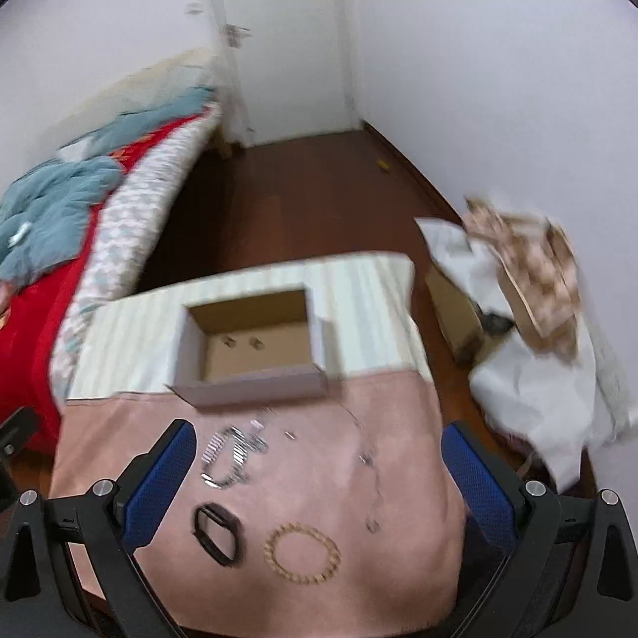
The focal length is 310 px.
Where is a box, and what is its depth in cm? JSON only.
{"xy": [258, 347], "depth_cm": 42.3}
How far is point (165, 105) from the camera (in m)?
1.378
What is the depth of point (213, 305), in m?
0.393
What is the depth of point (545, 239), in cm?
61.7
